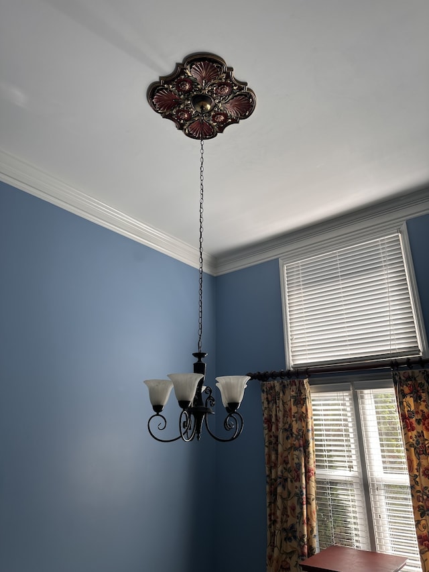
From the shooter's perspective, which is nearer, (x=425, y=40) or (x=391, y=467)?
(x=425, y=40)

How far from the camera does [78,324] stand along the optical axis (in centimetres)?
257

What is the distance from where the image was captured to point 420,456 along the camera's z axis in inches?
90.7

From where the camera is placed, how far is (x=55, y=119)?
2.10 metres

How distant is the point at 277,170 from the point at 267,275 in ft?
3.80

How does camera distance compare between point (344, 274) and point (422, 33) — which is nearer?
point (422, 33)

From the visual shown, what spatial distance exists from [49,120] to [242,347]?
226cm

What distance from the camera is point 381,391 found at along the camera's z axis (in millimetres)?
2658

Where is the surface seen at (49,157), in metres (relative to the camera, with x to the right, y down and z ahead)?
(-0.99, -0.77, 2.40)

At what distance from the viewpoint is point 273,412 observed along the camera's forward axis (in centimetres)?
300

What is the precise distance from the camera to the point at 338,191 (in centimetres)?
276

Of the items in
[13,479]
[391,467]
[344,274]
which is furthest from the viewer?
[344,274]

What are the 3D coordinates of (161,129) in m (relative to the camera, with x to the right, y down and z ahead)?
(-0.29, -0.85, 2.17)

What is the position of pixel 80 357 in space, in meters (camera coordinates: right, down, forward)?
(-0.85, 0.45, 2.53)

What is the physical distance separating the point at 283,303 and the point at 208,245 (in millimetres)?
867

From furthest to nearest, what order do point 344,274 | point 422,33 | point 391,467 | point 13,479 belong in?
point 344,274
point 391,467
point 13,479
point 422,33

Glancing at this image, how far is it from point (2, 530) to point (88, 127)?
211 cm

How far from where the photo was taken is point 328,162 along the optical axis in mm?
2455

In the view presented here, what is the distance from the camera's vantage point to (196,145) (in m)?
2.30

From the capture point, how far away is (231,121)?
6.93ft

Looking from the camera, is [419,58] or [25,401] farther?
[25,401]

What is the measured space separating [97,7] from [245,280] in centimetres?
245

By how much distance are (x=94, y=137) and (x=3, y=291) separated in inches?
39.3
